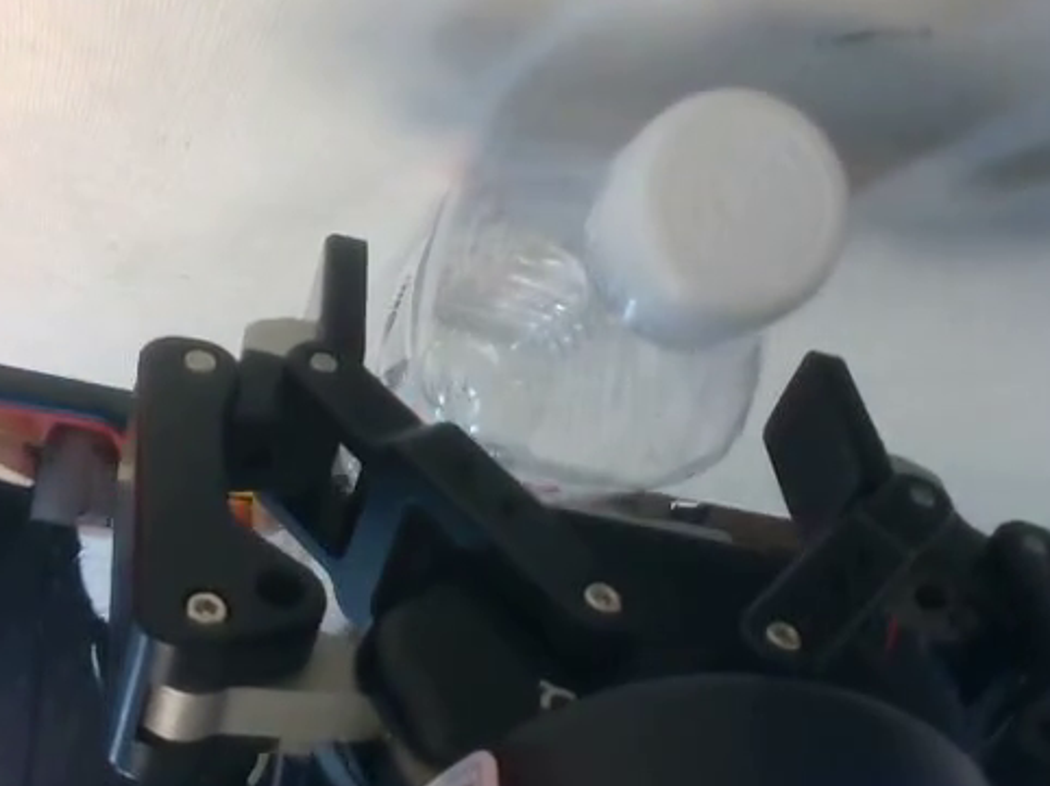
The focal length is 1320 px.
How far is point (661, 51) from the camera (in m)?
0.205
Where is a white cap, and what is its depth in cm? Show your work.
Location: (715, 223)
Endpoints: (652, 119), (783, 315)
Apparent size = sqrt((783 - 652)^2 + (315 - 119)^2) = 236 px
Real size ≈ 3.2 cm
Distance from the camera = focal length * real size / apparent size = 1320 * 3.2 / 236 = 17.9 cm
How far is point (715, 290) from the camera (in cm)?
17.5
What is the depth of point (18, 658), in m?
4.500
